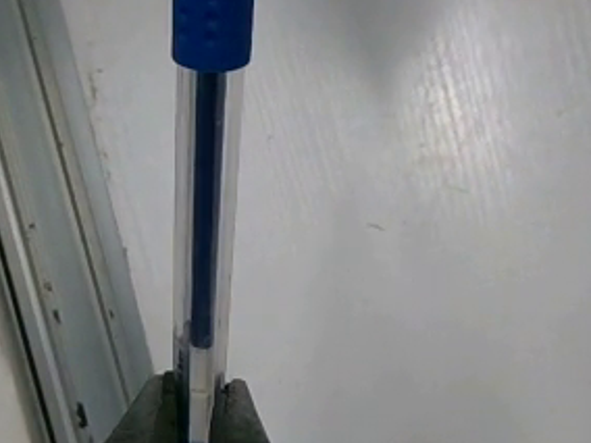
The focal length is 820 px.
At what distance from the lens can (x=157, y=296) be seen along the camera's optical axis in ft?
1.164

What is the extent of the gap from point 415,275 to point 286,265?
0.053m

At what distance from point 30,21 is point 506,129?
8.84 inches

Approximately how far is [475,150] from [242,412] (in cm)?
23.3

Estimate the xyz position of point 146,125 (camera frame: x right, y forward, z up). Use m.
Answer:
(-0.065, 0.358, 0.041)

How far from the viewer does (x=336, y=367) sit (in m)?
0.341

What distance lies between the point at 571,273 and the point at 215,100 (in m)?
0.250

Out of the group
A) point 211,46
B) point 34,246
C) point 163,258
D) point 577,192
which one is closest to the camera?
point 211,46

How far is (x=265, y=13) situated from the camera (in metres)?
0.350

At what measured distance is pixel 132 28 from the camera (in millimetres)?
360

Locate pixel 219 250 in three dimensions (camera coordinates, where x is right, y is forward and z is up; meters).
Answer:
(-0.012, 0.123, -0.004)

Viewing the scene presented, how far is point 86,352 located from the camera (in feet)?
1.217

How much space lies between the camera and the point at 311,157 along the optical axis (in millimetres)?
345

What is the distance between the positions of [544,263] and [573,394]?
0.053 meters

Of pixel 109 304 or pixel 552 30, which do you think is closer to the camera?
pixel 552 30

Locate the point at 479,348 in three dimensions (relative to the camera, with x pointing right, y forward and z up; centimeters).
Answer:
(7.3, 33.1, -5.1)

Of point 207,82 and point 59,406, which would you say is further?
point 59,406

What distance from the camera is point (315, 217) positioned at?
1.129 feet

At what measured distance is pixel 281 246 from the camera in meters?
0.346

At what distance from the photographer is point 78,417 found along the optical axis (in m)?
0.371

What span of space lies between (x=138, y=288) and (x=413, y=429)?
0.434 ft

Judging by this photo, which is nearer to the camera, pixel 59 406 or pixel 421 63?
pixel 421 63

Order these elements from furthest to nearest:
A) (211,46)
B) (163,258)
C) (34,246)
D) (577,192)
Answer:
1. (34,246)
2. (163,258)
3. (577,192)
4. (211,46)
